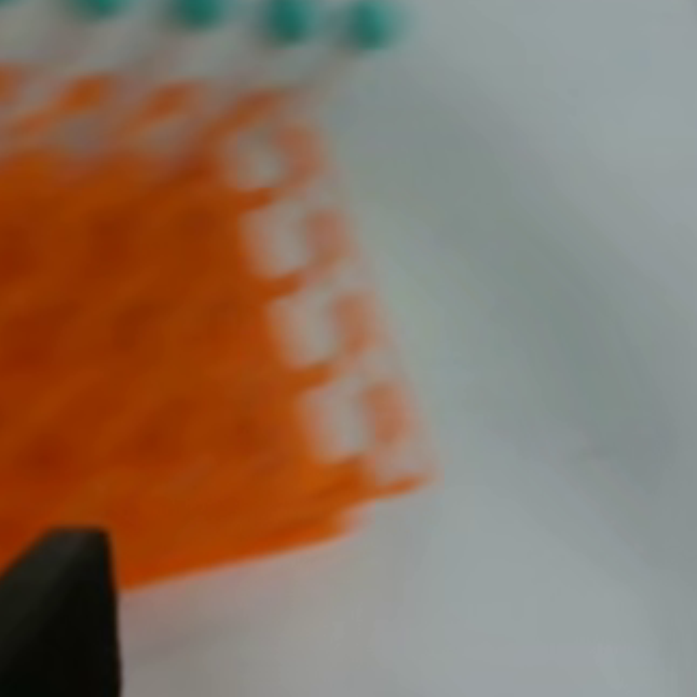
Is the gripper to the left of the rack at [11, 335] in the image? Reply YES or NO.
NO.
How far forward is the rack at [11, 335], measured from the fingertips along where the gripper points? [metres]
0.274
